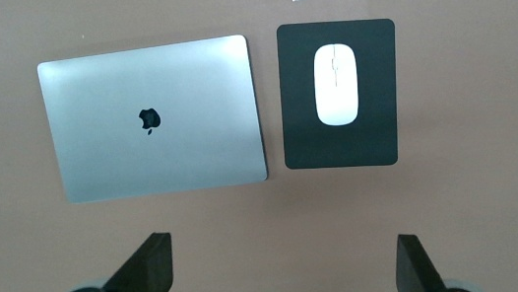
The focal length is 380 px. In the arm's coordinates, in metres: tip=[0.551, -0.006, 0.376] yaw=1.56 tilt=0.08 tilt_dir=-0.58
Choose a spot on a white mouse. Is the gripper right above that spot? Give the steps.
White mouse: at (336, 62)
Where the gripper would land: (314, 100)
Gap right in the picture ≈ 0.031 m
Gap up in the picture ≈ 0.052 m
Picture right, in the arm's axes = (cos(yaw), sin(yaw)) = (cos(1.56), sin(1.56)) = (0.011, 1.000)
Picture up, in the arm's axes = (-sin(yaw), cos(yaw)) = (-1.000, 0.011)
Move = gap right · picture right + gap up · picture up = 0.031 · (0.011, 1.000) + 0.052 · (-1.000, 0.011) = (-0.052, 0.032) m
Goal = tip + move = (0.551, -0.006) + (-0.052, 0.032) = (0.499, 0.026) m
Distance to move = √((-0.052)² + 0.032²) = 0.061 m
Lined up (within 0.02 m)? 0.061 ≥ 0.02, so no
